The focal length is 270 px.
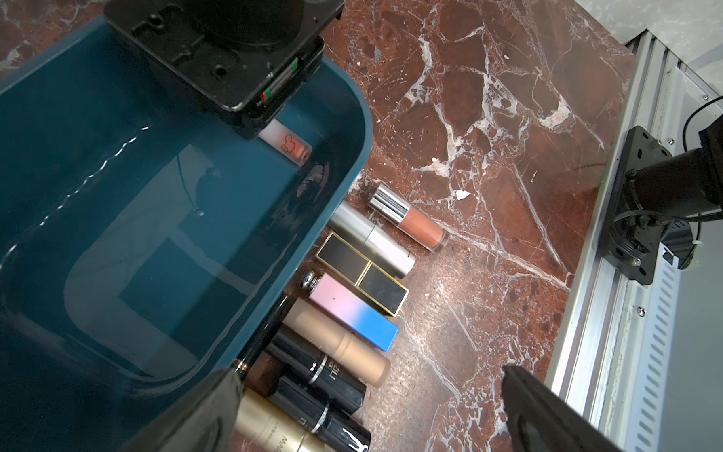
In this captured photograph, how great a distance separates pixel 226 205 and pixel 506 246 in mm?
260

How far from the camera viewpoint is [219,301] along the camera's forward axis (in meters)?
0.194

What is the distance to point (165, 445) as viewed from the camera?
65mm

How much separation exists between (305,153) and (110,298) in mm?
163

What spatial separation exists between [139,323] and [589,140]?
495 mm

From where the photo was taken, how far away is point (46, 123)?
0.524ft

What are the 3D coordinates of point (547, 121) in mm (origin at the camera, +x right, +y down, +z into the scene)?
(231, -121, 332)

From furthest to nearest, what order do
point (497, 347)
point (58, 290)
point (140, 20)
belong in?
point (497, 347), point (58, 290), point (140, 20)

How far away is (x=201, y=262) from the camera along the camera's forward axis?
0.650 ft

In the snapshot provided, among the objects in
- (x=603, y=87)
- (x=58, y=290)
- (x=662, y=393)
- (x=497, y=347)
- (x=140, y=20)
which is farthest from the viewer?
(x=603, y=87)

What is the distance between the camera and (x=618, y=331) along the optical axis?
0.921 feet

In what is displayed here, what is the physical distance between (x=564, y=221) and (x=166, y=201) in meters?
0.384

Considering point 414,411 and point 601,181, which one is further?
point 601,181

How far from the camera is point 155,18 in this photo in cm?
12.2

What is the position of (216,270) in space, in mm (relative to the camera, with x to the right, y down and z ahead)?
(-105, 30, 199)

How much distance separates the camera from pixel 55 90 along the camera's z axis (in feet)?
0.508

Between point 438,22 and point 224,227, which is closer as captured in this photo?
point 224,227

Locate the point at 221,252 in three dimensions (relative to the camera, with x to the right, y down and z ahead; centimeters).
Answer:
(-10.3, 1.8, 20.3)

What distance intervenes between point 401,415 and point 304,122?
0.786 feet

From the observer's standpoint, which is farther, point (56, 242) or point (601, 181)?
point (601, 181)

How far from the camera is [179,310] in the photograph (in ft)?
0.616

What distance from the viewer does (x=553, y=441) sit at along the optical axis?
68 mm

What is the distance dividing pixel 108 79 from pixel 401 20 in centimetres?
27.9
